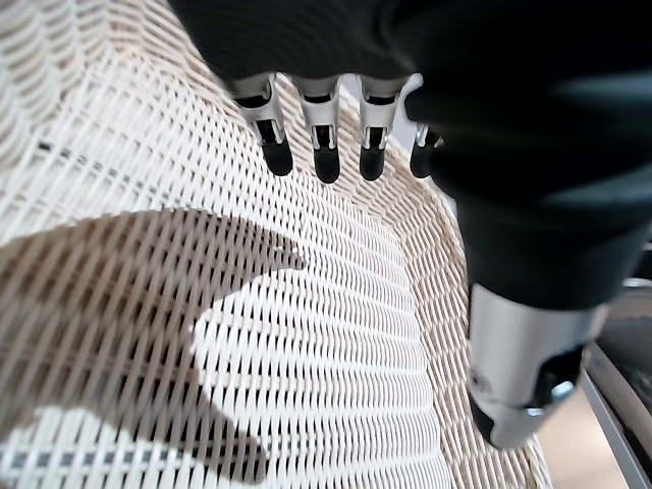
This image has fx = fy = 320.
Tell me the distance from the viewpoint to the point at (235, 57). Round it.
8 cm
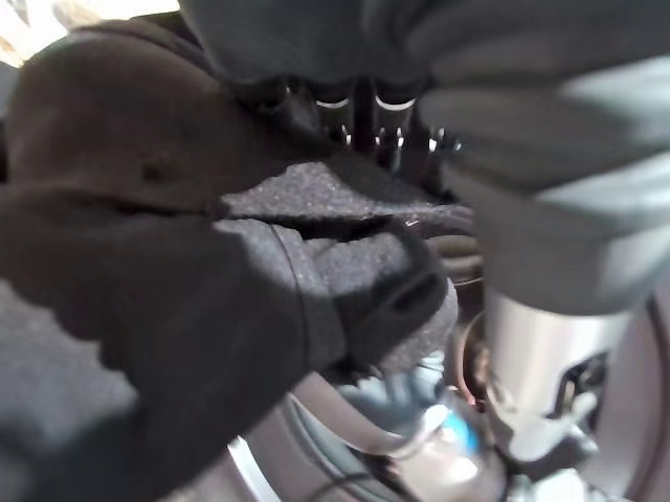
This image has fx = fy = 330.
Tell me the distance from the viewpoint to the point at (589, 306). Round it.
7 cm
